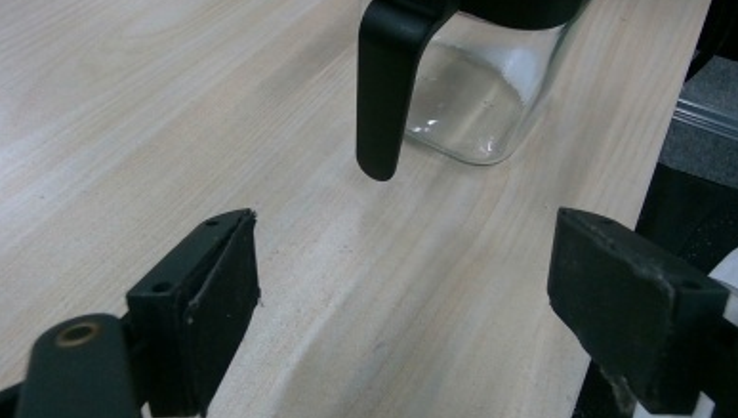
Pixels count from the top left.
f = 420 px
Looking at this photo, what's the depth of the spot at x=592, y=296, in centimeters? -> ~8.3 cm
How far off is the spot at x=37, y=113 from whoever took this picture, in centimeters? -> ~18.8 cm
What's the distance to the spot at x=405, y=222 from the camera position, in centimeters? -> ~16.0 cm
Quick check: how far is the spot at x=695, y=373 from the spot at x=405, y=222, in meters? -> ~0.104 m
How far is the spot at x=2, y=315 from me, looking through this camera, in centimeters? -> ~13.9 cm
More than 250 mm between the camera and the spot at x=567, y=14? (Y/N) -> N
